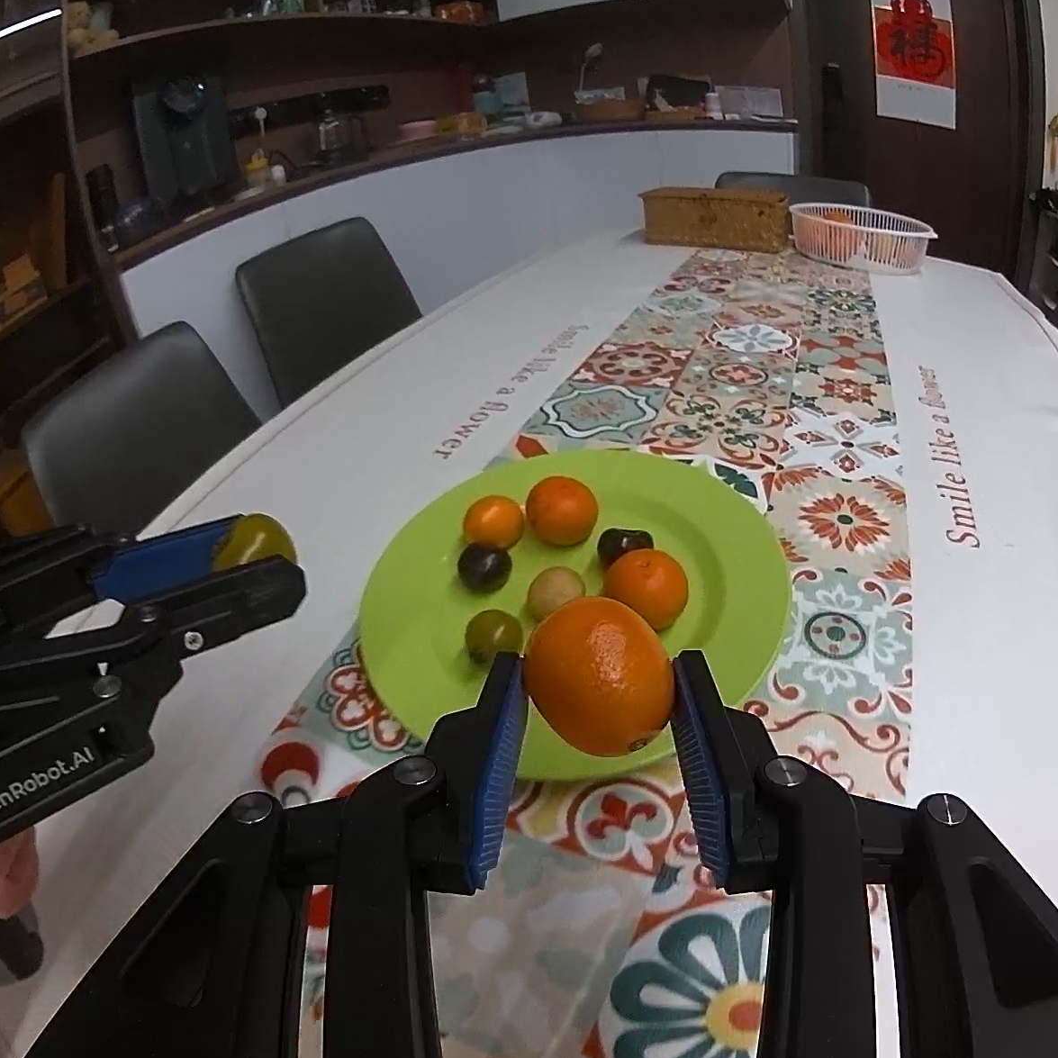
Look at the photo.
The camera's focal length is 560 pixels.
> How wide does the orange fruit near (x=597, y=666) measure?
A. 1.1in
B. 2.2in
A. 1.1in
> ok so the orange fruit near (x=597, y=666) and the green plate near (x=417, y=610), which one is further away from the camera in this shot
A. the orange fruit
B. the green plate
B. the green plate
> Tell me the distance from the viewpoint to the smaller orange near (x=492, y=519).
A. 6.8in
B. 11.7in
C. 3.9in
B. 11.7in
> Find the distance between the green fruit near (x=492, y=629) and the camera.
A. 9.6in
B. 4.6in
A. 9.6in
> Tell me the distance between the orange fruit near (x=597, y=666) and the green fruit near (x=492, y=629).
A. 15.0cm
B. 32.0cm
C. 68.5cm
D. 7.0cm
A. 15.0cm
